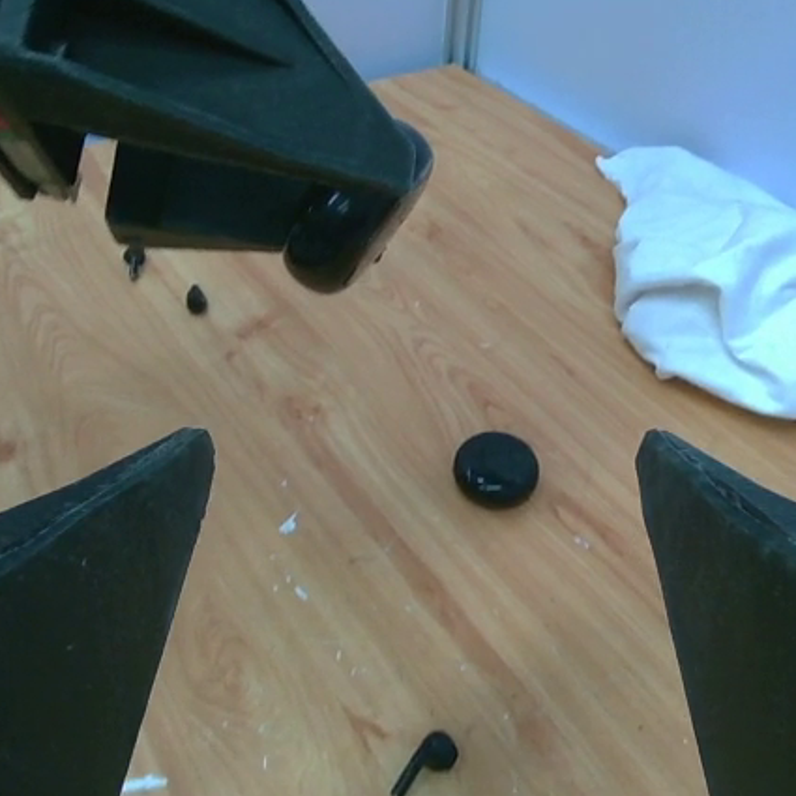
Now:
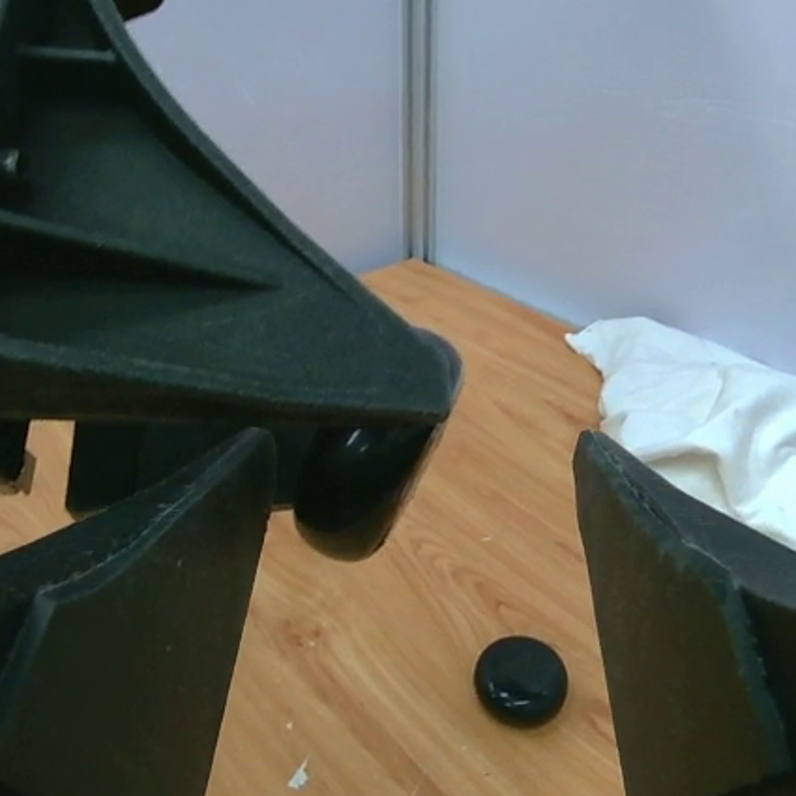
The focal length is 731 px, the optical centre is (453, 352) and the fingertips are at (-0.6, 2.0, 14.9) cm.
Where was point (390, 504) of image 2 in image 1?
[357, 249]
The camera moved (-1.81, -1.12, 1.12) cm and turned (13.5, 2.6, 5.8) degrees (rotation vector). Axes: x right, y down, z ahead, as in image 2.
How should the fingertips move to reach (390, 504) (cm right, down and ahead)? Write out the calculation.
Same point in image 1: (357, 249)
Lens distortion: small
With the camera's turn undone = (357, 249) rotated by (-13.5, -2.6, -5.8) degrees = (322, 434)
Parallax in y = 434 - 504 = -70 px
Pixels from centre = 434 - 352 = 82 px
Depth = (focal length * move down - pixels from centre * move ahead) / parallax = (731 * (-1.12) - 82 * 1.12) / (-70) = (-818.72 - 91.84) / (-70) = -910.56 / (-70) = 13.0 cm
Right of the camera = (x - centre x) * depth / focal length = (390 - 453) * 13.0 / 731 = -1.1 cm
Down from the camera = (y - centre y) * depth / focal length = (504 - 352) * 13.0 / 731 = 2.7 cm
From the fingertips = (right, down, depth) - fingertips = (-1.1, 2.7, 13.0) - (-0.6, 2.0, 14.9) = (-0.5, 0.7, -1.9) cm
Would closing now pinch that exact spot? yes
